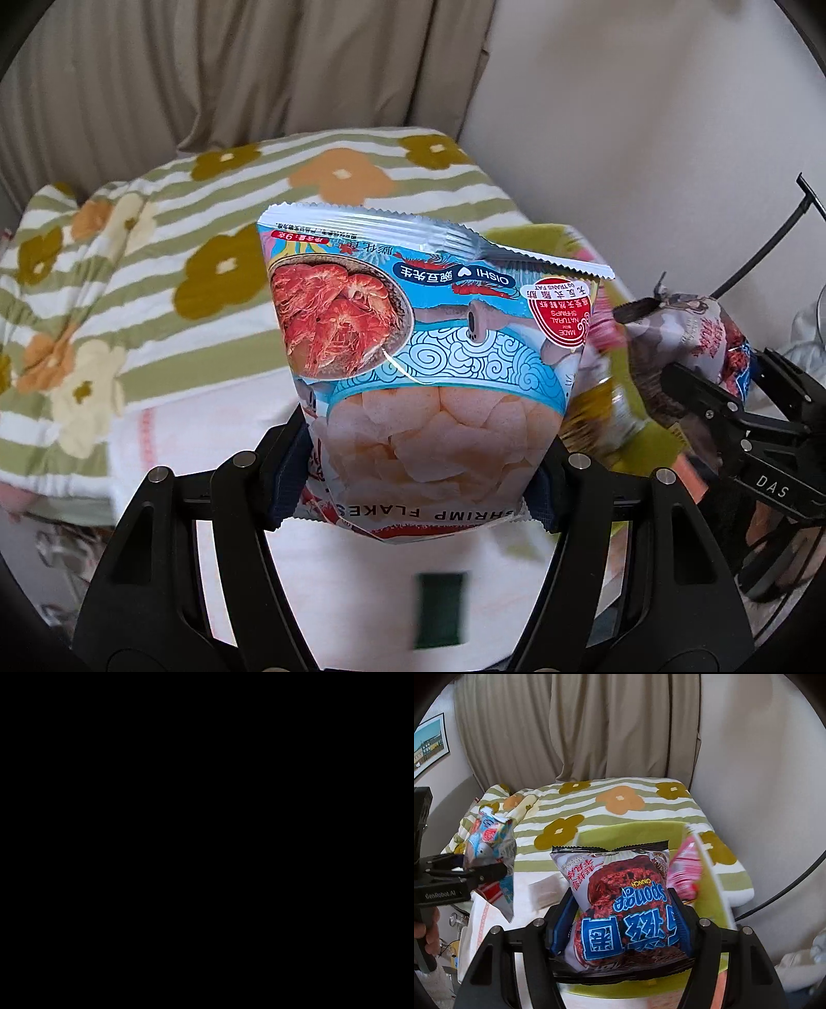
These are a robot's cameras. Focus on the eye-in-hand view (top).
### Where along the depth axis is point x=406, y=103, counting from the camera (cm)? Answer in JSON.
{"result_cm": 117.1}

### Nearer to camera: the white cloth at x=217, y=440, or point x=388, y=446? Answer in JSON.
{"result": "point x=388, y=446"}

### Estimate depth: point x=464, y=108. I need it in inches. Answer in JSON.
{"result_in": 46.4}

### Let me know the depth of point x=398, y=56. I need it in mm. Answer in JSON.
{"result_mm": 936}

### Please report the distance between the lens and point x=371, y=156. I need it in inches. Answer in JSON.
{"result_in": 35.4}

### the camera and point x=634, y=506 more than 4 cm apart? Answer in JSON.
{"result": true}

